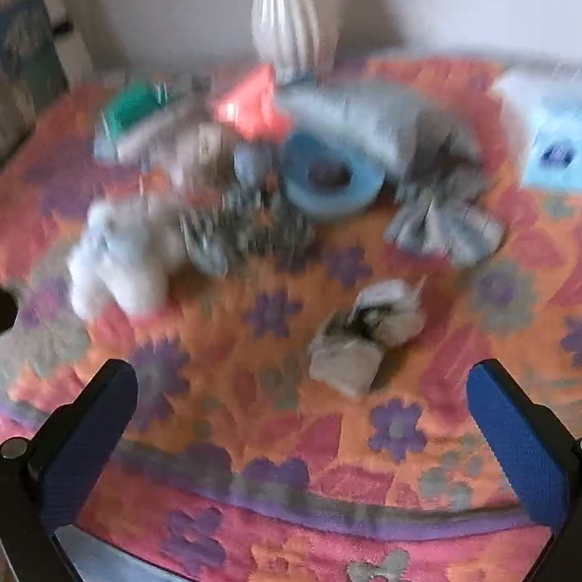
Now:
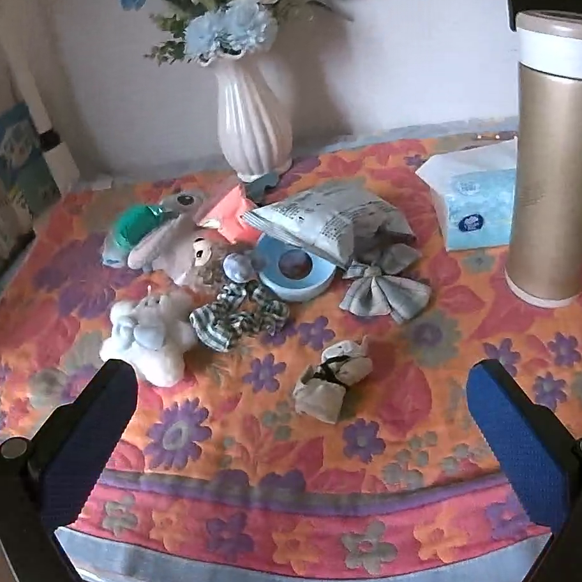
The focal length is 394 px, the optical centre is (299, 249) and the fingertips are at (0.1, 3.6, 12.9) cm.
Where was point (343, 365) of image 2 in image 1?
[385, 319]
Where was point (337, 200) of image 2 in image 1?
[393, 101]
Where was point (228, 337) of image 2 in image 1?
[229, 258]
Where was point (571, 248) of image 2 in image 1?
out of view
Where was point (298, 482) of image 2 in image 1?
[299, 478]
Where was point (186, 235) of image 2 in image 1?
[193, 125]
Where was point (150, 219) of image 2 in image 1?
[151, 104]
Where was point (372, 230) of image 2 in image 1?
[436, 141]
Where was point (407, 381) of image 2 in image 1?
[466, 351]
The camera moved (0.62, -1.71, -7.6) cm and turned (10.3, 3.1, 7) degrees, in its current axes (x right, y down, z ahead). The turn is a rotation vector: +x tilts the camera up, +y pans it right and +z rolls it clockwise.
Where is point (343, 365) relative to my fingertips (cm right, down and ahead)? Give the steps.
Match in image 1: (385, 319)
Lens distortion: small
Corrected for the turn = (385, 319) rotated by (-10.3, -3.1, -7) degrees = (379, 384)
Disparity in x = 379 - 343 = 36 px
Pixels from centre = 379 - 299 = 80 px
Depth = (focal length * move right - pixels from centre * move ahead) / disparity = (394 * 0.62 - 80 * (-7.6)) / 36 = (244.28 - (-608)) / 36 = 852.28 / 36 = 23.7 cm
Right of the camera ≈ 2.8 cm
Down from the camera ≈ 7.2 cm
Offset = (right, down, depth) - fingertips = (2.8, 7.2, 23.7) - (0.1, 3.6, 12.9) = (2.7, 3.6, 10.8) cm
If I closed now, would that point be between the fingertips? no
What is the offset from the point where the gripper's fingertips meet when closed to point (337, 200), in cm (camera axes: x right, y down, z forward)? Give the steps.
Match in image 1: (393, 101)
Lens distortion: too large to triangulate
Estimated depth ≈ 29.9 cm
Right of the camera = (x - centre x) * depth / focal length = (337 - 299) * 29.9 / 394 = 2.9 cm
Down from the camera = (y - centre y) * depth / focal length = (200 - 249) * 29.9 / 394 = -3.7 cm
Offset = (right, down, depth) - fingertips = (2.9, -3.7, 29.9) - (0.1, 3.6, 12.9) = (2.8, -7.3, 17.0) cm
If I closed now, would that point be between the fingertips? no
